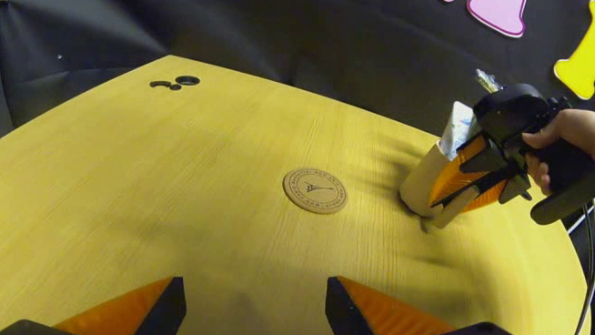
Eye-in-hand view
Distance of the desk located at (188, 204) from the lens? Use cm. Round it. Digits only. 30
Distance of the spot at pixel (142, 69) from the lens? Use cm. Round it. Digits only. 55
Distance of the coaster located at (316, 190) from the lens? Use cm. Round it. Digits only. 38
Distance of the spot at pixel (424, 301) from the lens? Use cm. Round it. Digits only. 27
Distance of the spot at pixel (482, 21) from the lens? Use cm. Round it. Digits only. 44
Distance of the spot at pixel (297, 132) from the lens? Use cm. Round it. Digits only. 50
